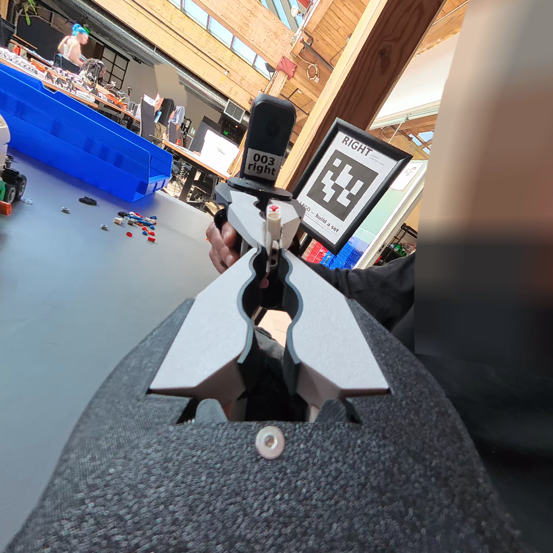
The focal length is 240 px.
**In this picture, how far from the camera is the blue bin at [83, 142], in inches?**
15.5

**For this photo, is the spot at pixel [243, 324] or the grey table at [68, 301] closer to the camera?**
spot at pixel [243, 324]

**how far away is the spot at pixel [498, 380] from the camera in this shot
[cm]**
23.5

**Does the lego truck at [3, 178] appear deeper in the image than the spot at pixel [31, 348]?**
yep

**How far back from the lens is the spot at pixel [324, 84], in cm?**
481.2

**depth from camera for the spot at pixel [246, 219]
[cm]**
17.9

